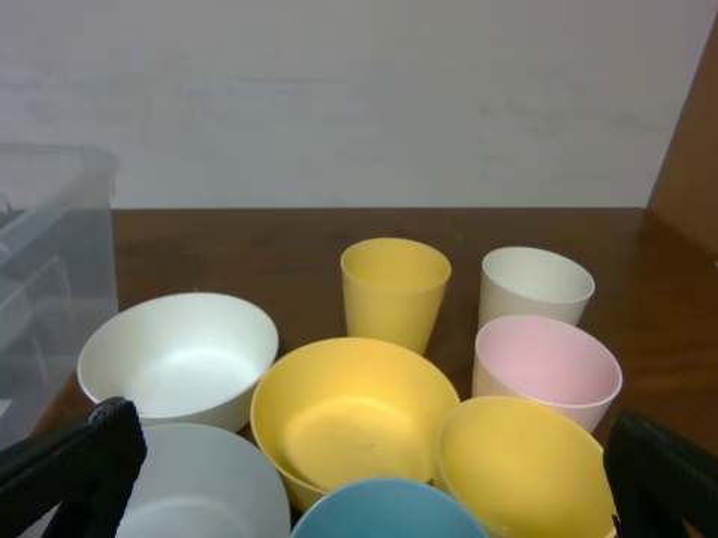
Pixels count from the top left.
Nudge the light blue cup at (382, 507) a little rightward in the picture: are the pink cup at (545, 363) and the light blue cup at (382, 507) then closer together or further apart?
closer together
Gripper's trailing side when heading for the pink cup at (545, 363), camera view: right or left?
left
